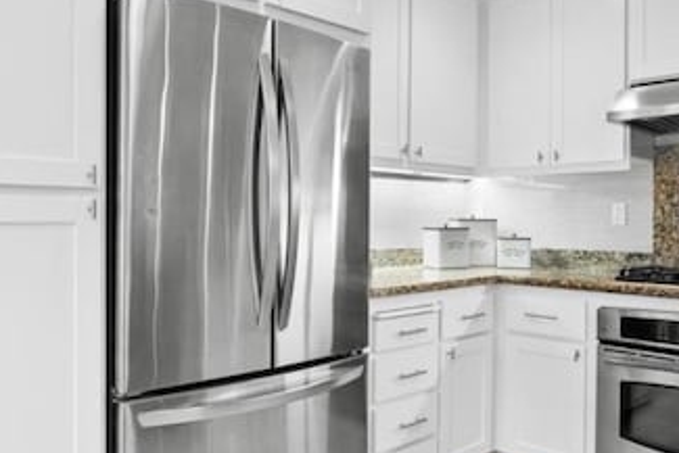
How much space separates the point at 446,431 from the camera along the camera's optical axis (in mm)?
2857

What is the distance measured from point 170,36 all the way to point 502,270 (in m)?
2.25

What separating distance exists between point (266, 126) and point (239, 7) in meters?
0.40

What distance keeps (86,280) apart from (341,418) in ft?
3.31

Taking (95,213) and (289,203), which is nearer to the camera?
(95,213)

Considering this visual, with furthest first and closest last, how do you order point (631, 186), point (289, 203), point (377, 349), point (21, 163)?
point (631, 186) > point (377, 349) > point (289, 203) > point (21, 163)

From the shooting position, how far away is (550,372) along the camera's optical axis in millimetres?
2931

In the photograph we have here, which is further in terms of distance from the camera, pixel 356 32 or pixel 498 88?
pixel 498 88

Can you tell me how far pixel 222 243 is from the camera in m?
1.87

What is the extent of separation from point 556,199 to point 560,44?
2.82 ft

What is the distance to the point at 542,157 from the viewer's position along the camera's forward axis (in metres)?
3.31

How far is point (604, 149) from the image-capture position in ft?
10.1

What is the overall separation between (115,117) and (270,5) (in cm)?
67

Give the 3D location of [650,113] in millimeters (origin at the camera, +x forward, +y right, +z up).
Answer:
(2782, 1356, 495)

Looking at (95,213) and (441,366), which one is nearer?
(95,213)

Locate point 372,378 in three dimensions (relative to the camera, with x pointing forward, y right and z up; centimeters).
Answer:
(250, 13, -57)

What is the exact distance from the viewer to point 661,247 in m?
3.18

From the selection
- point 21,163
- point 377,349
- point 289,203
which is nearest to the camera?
point 21,163

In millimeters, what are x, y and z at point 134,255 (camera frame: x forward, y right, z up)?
(1719, -538, -73)

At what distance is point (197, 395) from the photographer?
1.86 metres

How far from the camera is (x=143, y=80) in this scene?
1711mm

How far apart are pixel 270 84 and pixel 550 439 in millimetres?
2044

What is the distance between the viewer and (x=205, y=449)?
189 cm
